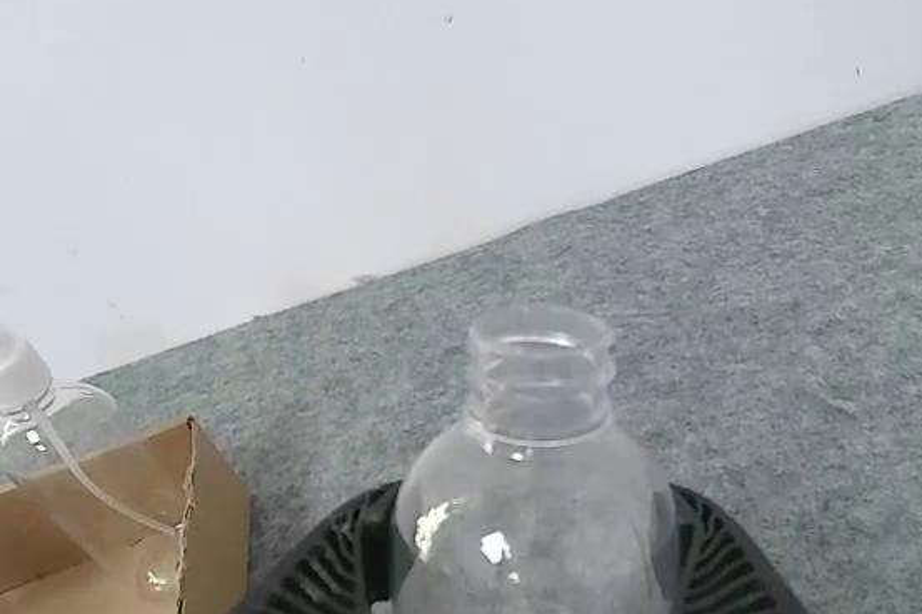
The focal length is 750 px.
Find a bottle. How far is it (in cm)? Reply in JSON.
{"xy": [536, 534], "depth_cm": 11.0}
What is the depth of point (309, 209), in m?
0.43
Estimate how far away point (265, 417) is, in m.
0.39
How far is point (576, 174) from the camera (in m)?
0.46
